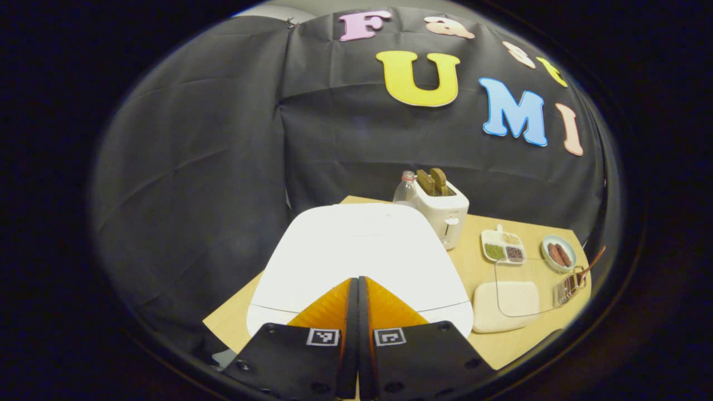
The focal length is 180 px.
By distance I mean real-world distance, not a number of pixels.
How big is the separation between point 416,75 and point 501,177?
0.634m

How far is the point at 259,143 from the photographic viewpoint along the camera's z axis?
726 mm

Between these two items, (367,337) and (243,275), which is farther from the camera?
(243,275)

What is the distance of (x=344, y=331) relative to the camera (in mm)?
74

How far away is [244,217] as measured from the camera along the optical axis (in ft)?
2.397

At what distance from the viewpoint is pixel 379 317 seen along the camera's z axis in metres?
0.088

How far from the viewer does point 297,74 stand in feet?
2.149

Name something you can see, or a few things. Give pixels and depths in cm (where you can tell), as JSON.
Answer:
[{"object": "white rice cooker", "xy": [357, 250]}, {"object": "bottle", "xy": [405, 191], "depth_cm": 47.6}, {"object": "toaster", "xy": [443, 208], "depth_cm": 40.7}]

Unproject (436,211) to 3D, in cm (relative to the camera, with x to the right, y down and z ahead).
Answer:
(19.8, 2.7, 41.2)

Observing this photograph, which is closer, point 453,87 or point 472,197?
point 453,87

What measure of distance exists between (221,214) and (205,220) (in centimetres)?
8.5

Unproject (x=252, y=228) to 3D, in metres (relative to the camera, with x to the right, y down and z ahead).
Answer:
(-0.527, 0.146, 0.774)

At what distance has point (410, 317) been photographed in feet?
0.278

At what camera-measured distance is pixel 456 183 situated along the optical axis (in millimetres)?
699

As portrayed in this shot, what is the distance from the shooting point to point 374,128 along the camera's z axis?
2.303ft

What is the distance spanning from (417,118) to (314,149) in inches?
20.15

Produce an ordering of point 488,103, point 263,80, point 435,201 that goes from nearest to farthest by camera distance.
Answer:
point 435,201 → point 488,103 → point 263,80

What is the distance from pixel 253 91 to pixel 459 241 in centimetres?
113.3
